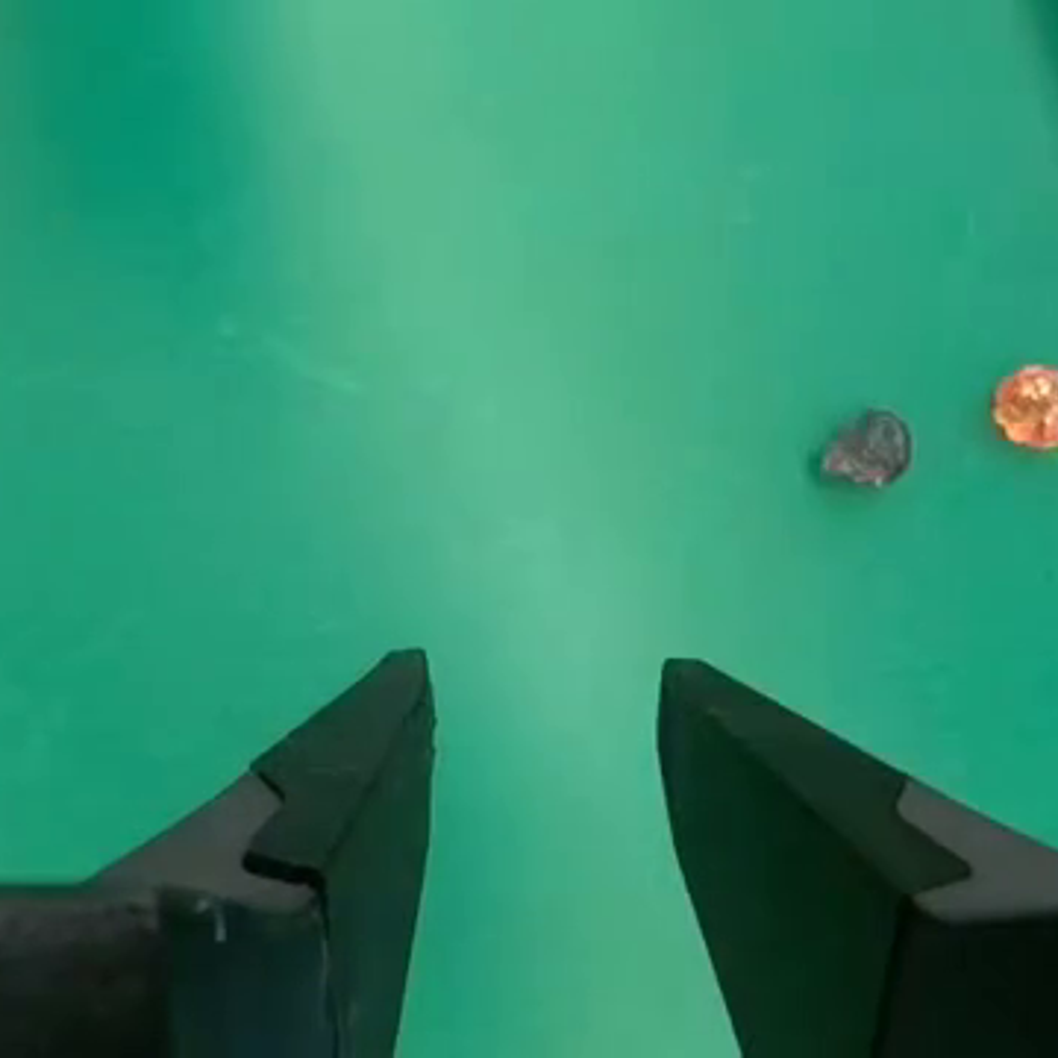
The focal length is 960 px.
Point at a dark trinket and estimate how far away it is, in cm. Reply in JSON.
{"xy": [862, 451], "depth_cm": 27.2}
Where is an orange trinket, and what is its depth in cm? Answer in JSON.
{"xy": [1038, 409], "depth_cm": 28.1}
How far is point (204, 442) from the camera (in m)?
0.277
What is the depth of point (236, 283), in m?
0.286
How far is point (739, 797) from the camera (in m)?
0.080
